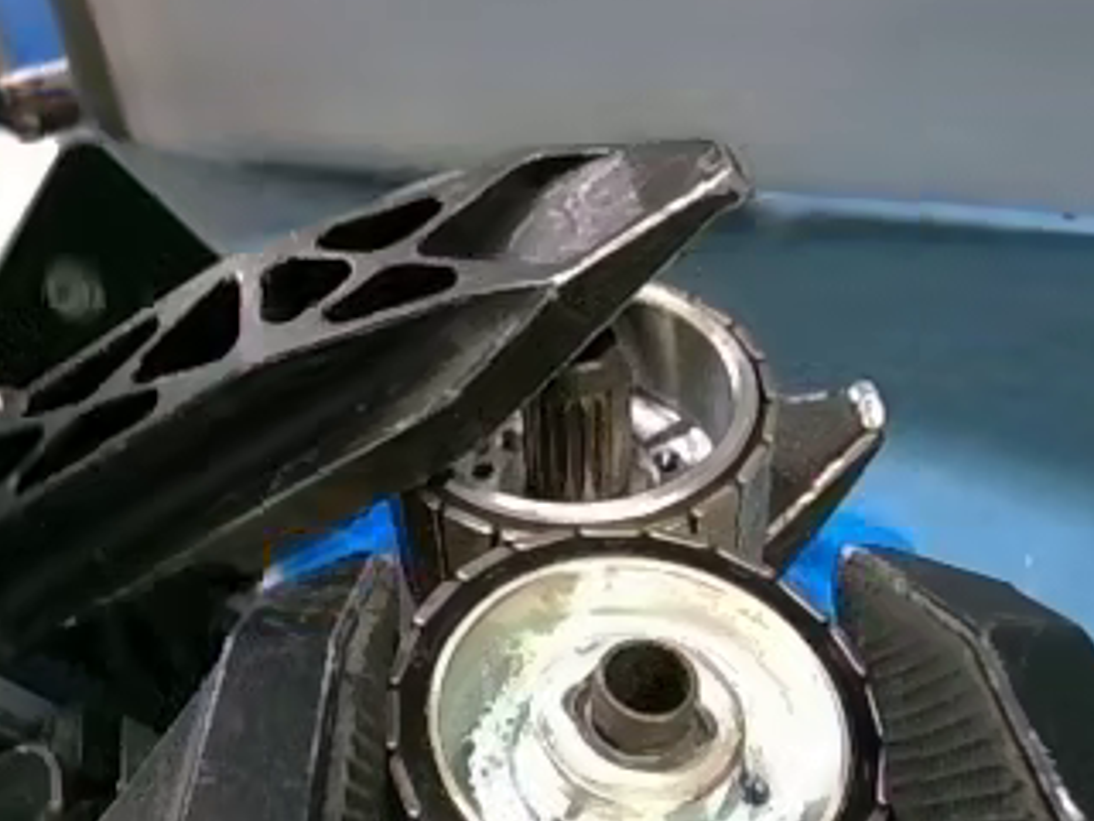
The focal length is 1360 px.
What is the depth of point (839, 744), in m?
0.087
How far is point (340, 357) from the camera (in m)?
0.100
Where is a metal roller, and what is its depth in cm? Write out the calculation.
Position in the image: (630, 726)
Opposite edges: (400, 817), (875, 792)
Apparent span = √((875 - 400)² + (817 - 792)²) = 476 px
Real span ≈ 3.0 cm
Distance from the camera = focal length × real span / apparent span = 1360 × 3.0 / 476 = 8.6 cm
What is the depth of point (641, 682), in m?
0.088
